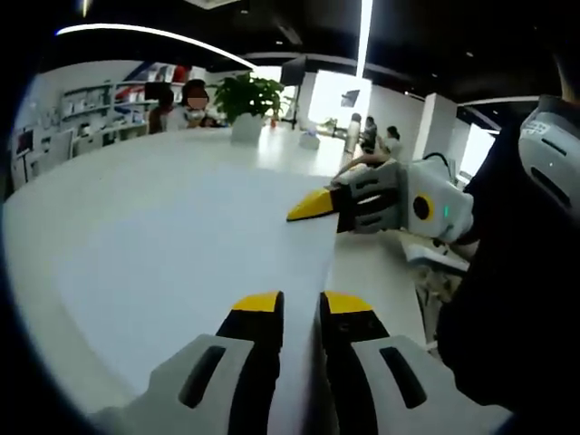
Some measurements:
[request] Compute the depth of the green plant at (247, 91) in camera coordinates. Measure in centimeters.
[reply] It's 65.2 cm away.
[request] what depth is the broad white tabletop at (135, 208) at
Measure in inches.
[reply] Maybe 7.6 in.
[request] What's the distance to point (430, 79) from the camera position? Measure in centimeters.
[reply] Close to 298.0 cm.
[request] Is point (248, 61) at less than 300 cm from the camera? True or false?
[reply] false
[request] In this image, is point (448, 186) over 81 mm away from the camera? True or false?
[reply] true
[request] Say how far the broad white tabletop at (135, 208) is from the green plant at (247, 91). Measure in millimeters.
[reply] Roughly 668 mm in a straight line.
